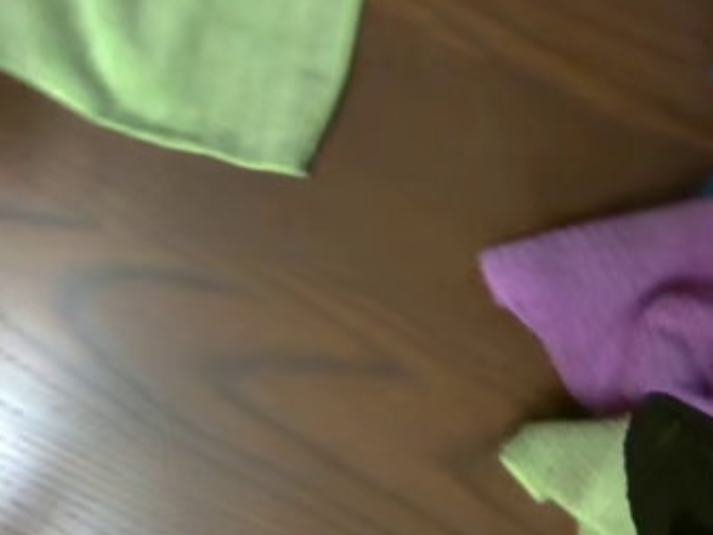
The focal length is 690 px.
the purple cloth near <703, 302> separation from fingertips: 32.6 cm
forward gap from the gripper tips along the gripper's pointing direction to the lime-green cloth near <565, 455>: 17.7 cm
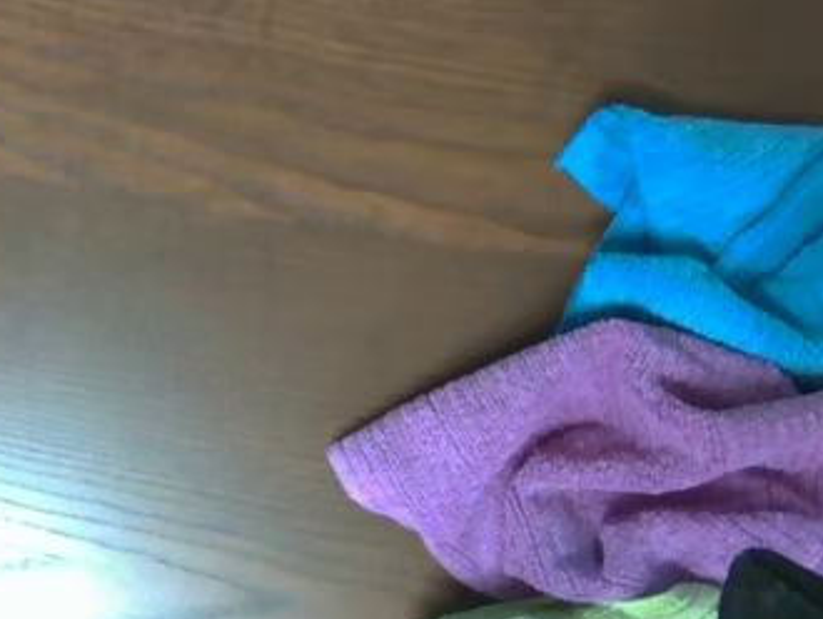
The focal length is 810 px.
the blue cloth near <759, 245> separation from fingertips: 34.7 cm
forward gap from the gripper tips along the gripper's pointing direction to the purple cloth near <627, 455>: 22.0 cm
